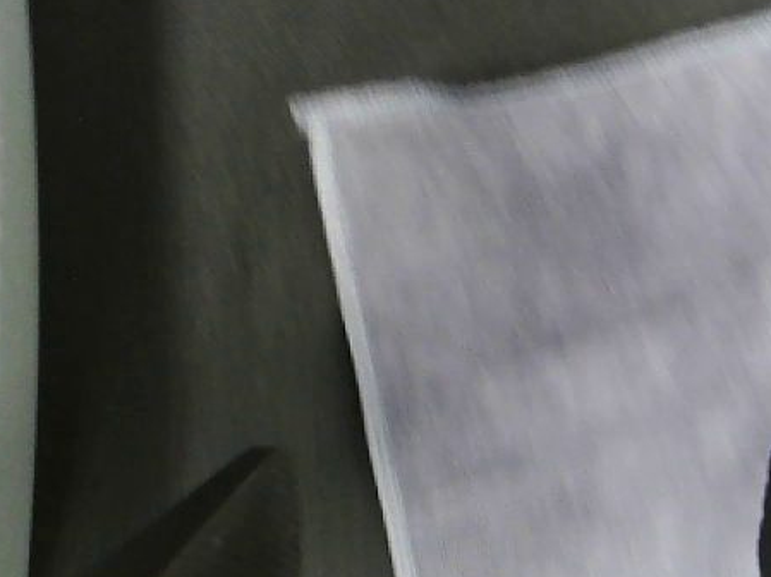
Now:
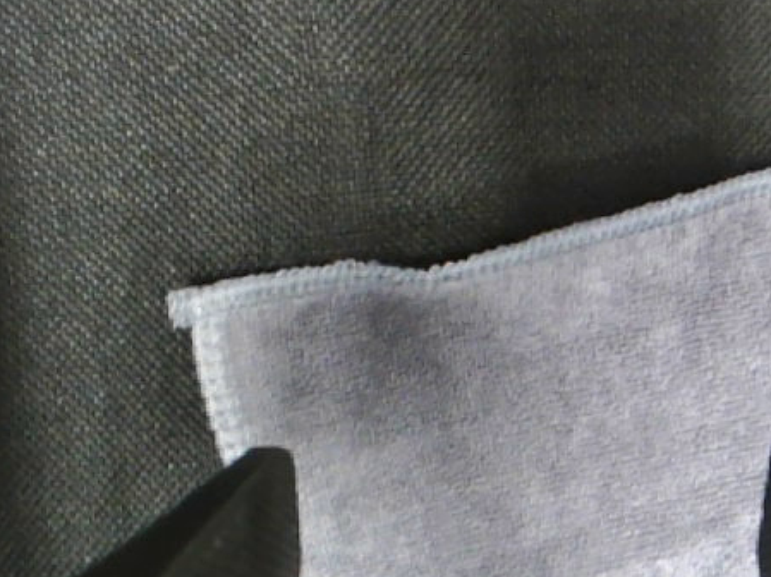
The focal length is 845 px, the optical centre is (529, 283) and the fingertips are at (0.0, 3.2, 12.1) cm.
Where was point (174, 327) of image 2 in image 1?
[292, 120]
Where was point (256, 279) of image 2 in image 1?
[348, 87]
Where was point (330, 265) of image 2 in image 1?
[399, 79]
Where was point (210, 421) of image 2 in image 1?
[320, 207]
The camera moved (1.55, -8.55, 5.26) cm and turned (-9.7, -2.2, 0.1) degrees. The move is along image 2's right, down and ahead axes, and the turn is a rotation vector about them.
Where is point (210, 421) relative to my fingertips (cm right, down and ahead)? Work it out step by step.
In image 1: (320, 207)
Lens distortion: small
Without the rotation = (320, 207) rotated by (9.7, 2.2, -0.1) degrees = (348, 61)
Parallax in y = 61 − 421 = -360 px
Pixels from centre = 61 − 283 = -222 px
Depth = (focal length × move down − pixels from centre × move ahead) / parallax = (845 × (-8.55) − (-222) × 5.26) / (-360) = (-7224.75 − (-1167.72)) / (-360) = -6057.03 / (-360) = 16.8 cm
Right of the camera = (x − centre x) × depth / focal length = (210 − 529) × 16.8 / 845 = -6.3 cm
Down from the camera = (y − centre y) × depth / focal length = (421 − 283) × 16.8 / 845 = 2.7 cm
From the fingertips = (right, down, depth) − fingertips = (-6.3, 2.7, 16.8) − (0.0, 3.2, 12.1) = (-6.3, -0.5, 4.7) cm
Would the fingertips close on that exact spot? no
